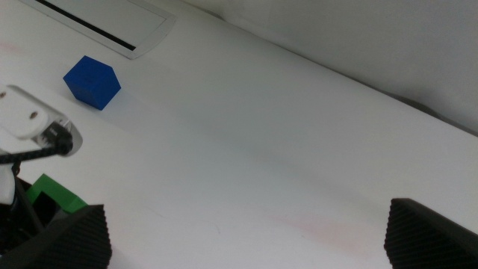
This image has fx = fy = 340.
Compared with the fingertips, the blue cube sits off to the side by 219 millimetres left.
Only counting the approach direction, the blue cube is forward of the fingertip plane by 380 millimetres.
